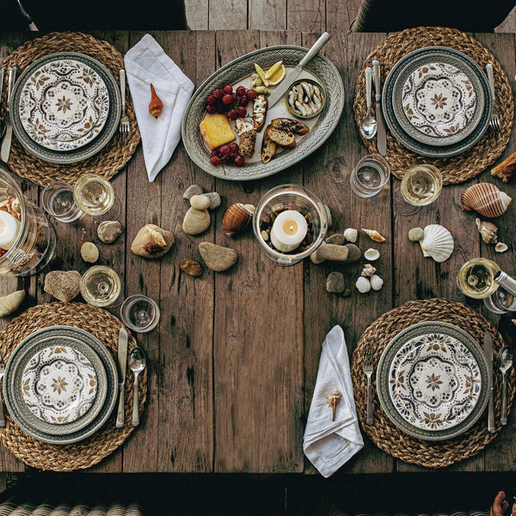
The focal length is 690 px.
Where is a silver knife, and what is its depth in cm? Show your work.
Pixel: (122, 375)
Edges: (119, 427), (123, 328)
Apparent size = sqrt((123 - 119)^2 + (427 - 328)^2) = 99 px
Real size ≈ 23.1 cm
Distance = focal length * real size / apparent size = 690 * 23.1 / 99 = 161.0 cm
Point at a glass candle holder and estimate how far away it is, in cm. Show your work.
Pixel: (296, 205)
Edges: (286, 265), (293, 185)
Apparent size = sqrt((293 - 286)^2 + (265 - 185)^2) = 80 px
Real size ≈ 18.4 cm
Distance = focal length * real size / apparent size = 690 * 18.4 / 80 = 158.7 cm
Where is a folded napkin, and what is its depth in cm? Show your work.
Pixel: (320, 424)
Edges: (328, 476), (335, 326)
Apparent size = sqrt((335 - 328)^2 + (476 - 326)^2) = 150 px
Real size ≈ 34.4 cm
Distance = focal length * real size / apparent size = 690 * 34.4 / 150 = 158.2 cm
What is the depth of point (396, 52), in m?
1.66
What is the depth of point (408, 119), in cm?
163.6
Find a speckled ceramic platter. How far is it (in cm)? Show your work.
Pixel: (279, 110)
Edges: (185, 148), (340, 77)
Apparent size = sqrt((340 - 185)^2 + (148 - 77)^2) = 170 px
Real size ≈ 40.4 cm
Distance = focal length * real size / apparent size = 690 * 40.4 / 170 = 164.0 cm
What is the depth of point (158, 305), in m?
1.63
